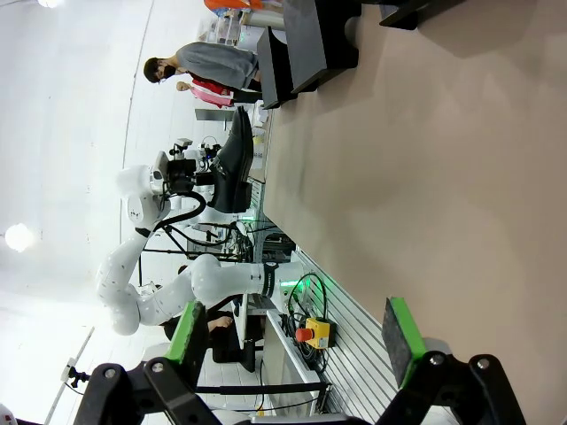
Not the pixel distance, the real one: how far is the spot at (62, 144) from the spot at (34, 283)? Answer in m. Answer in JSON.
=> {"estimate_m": 2.397}
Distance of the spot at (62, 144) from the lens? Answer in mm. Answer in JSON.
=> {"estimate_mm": 4353}
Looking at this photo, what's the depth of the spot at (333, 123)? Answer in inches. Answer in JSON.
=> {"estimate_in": 25.3}
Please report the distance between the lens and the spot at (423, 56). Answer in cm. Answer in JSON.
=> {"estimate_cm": 35.6}
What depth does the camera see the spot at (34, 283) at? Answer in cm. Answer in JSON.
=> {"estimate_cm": 417.6}
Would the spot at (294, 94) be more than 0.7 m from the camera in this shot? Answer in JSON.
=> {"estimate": true}
